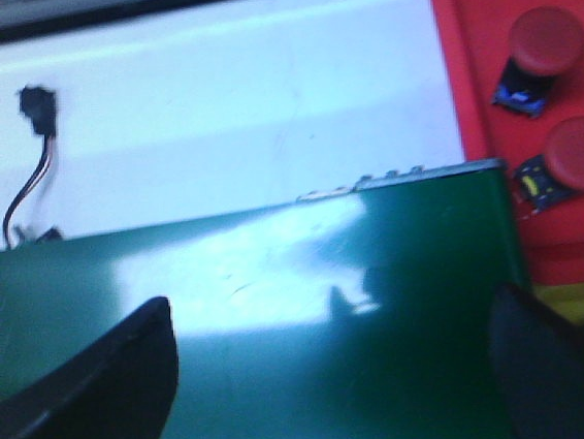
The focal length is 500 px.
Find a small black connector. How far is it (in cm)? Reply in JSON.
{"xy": [37, 100], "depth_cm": 37.3}
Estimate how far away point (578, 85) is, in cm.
33.2
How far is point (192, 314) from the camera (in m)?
0.269
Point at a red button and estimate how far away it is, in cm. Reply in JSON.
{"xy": [547, 37], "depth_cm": 26.4}
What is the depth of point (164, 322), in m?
0.105
